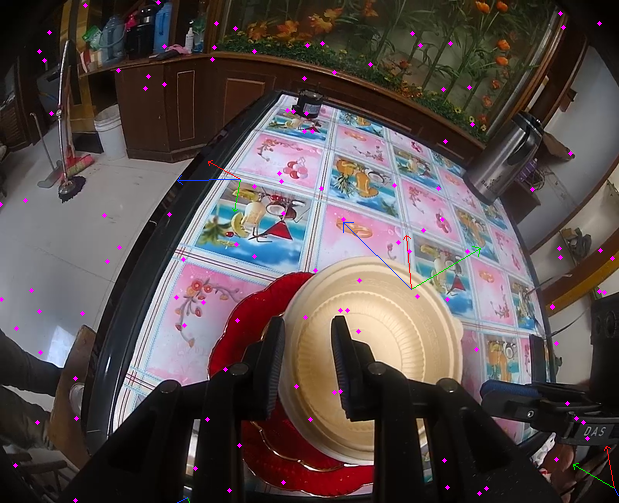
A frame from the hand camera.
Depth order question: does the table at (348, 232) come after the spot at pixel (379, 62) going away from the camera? No.
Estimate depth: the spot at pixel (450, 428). 5 cm.
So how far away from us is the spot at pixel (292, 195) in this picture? 34 cm.
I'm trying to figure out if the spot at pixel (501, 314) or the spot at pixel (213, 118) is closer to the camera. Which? The spot at pixel (501, 314).
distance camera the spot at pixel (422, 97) 101 cm.
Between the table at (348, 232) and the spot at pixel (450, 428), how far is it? 29 cm.
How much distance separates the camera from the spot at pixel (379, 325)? 19 cm.
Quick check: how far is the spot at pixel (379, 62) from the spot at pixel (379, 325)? 138 cm.
